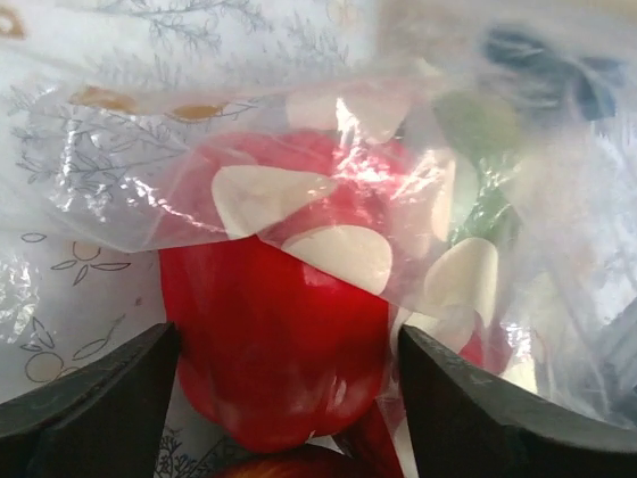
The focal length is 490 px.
- Find: distance between gripper tips and the red pepper @ [281, 327]. No need to be exact. Reply in plain English.
- Distance from the claw tips to the red pepper @ [281, 327] is estimated at 23 mm.
